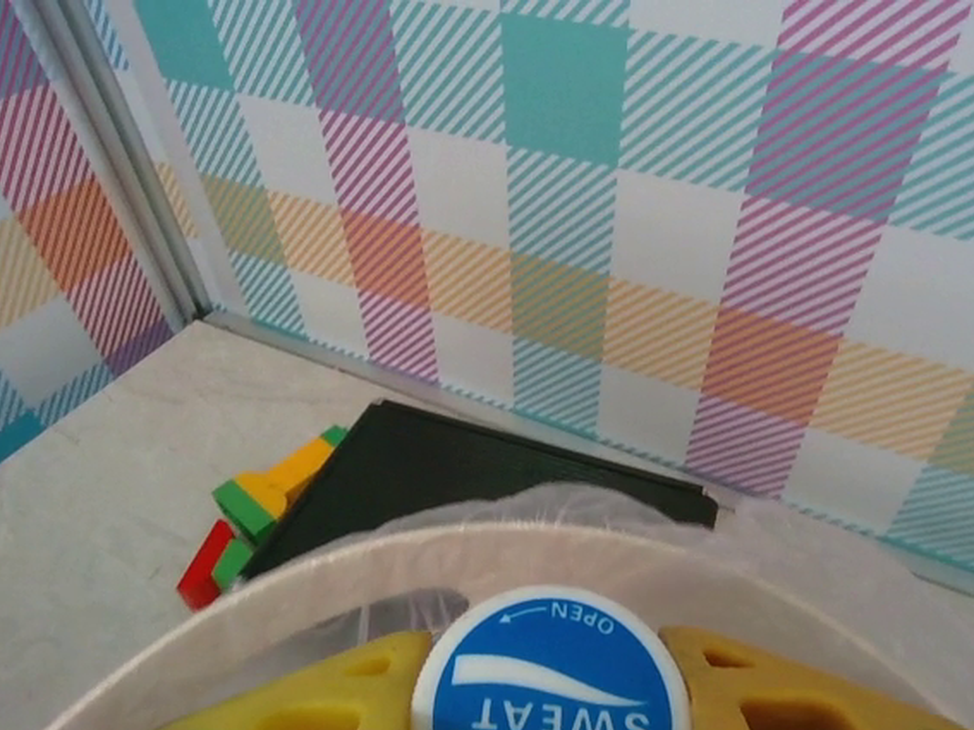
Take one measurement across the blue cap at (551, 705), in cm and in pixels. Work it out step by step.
Real size ≈ 2.8 cm
Edges: (413, 705), (687, 705)
Size in the image = 687 − 413 = 274 px
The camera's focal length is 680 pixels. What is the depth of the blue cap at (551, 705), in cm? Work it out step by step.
Depth = focal length × real size ÷ size in the image = 680 × 2.8 ÷ 274 = 6.9 cm
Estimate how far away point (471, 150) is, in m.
0.507
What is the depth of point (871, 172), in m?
0.393
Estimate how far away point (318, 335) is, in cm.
74.9
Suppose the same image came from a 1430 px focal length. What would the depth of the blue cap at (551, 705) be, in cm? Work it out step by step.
Depth = focal length × real size ÷ size in the image = 1430 × 2.8 ÷ 274 = 14.6 cm
